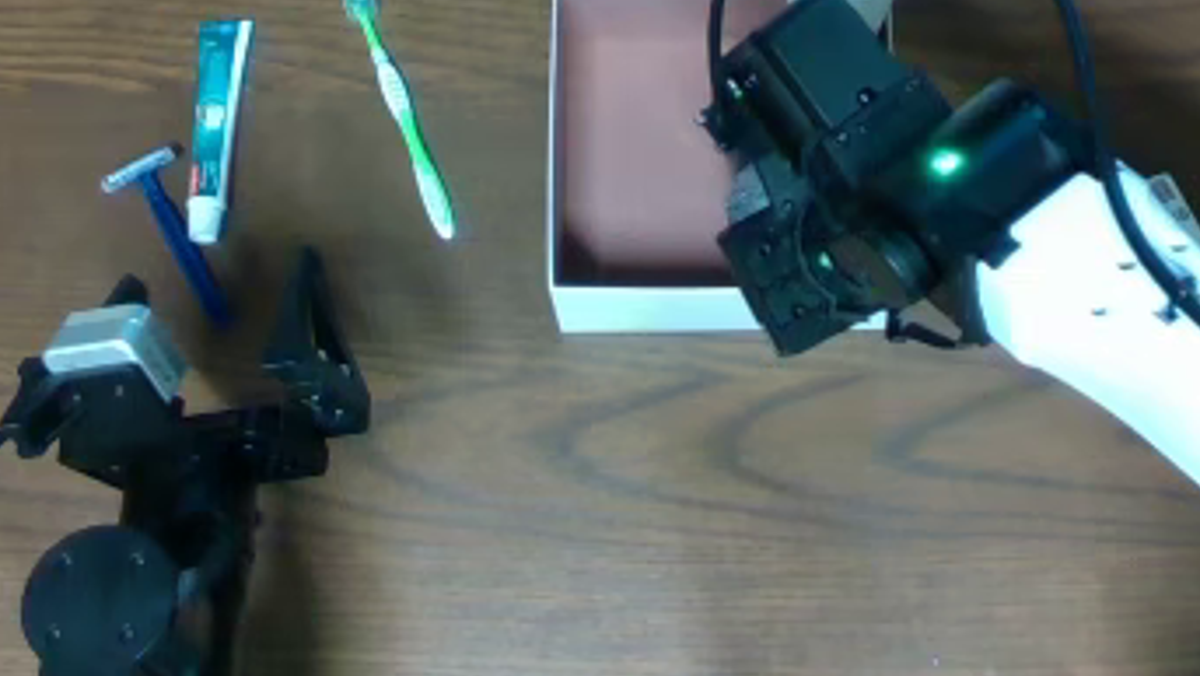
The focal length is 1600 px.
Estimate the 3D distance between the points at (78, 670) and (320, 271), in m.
0.222
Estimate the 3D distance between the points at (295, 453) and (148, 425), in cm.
6.4
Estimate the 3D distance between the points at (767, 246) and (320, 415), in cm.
21.6
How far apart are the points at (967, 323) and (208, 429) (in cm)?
33.0
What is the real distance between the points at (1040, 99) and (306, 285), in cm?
34.6
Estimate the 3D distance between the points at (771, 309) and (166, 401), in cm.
27.0
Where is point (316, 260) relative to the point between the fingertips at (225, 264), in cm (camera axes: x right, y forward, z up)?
4.7, -1.7, 0.2
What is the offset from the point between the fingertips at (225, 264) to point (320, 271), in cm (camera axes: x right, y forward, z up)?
4.9, -1.7, -0.2
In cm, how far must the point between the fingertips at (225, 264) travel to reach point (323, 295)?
5.6
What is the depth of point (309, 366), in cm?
69.0
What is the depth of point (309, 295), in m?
0.728
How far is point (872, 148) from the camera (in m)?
0.608
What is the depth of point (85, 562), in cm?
60.2
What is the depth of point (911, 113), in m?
0.612
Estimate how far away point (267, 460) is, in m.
0.718
